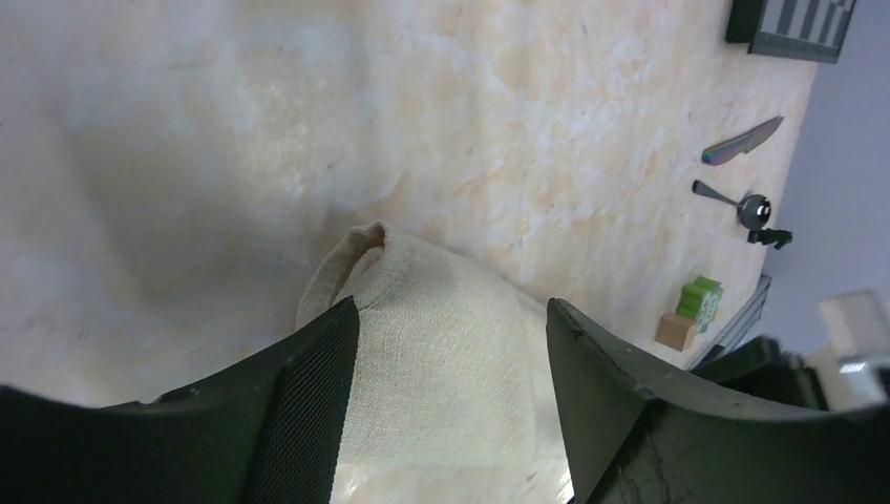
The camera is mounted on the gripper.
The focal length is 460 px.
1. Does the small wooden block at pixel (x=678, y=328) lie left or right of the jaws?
Right.
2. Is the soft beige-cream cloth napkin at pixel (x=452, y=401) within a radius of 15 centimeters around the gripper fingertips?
Yes.
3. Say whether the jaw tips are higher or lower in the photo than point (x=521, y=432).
Higher.
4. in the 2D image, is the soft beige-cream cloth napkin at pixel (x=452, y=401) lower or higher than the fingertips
Lower.
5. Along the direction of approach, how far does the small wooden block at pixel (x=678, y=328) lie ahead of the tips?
0.127 meters.
